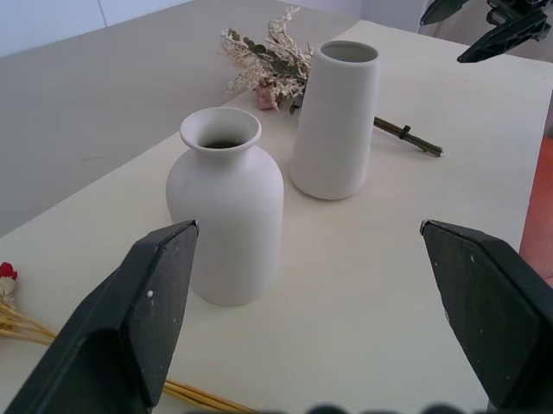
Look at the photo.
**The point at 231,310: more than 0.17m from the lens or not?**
yes

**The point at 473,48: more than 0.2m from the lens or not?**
yes

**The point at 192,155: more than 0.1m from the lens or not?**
yes

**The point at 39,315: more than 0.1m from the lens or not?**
yes

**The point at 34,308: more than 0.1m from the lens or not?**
yes

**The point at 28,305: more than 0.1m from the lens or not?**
yes

